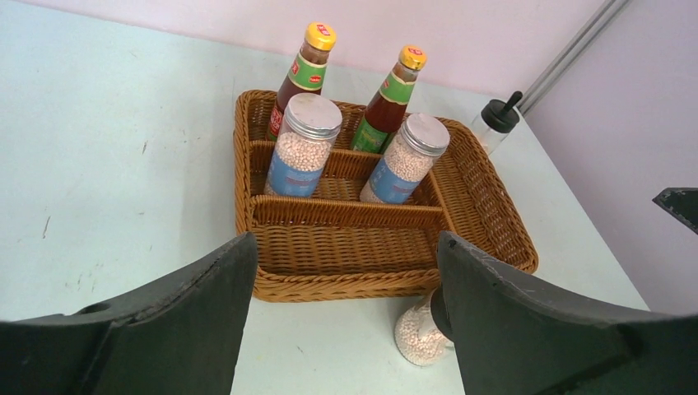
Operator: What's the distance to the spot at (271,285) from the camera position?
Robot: 33.8 cm from the camera.
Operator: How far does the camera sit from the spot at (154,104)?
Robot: Close to 49.6 cm.
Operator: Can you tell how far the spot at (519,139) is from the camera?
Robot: Around 79.0 cm.
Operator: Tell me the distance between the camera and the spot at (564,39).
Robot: Roughly 77.7 cm from the viewpoint.
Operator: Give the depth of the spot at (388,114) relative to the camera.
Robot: About 46.6 cm.
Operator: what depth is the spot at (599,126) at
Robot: That's 74.7 cm.
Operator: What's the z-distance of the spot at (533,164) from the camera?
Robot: The depth is 74.3 cm.
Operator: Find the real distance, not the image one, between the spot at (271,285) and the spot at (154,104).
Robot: Roughly 33.4 cm.
